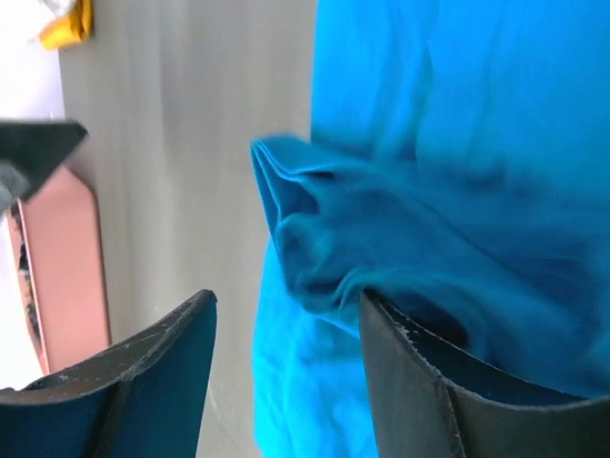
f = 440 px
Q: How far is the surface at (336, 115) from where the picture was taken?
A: 0.173 m.
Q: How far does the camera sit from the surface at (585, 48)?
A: 0.101 m.
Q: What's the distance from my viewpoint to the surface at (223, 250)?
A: 0.296 m.
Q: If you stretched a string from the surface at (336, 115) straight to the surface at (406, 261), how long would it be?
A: 0.067 m.
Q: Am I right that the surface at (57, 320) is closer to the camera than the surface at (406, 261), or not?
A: No.
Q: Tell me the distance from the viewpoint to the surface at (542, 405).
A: 0.060 m.
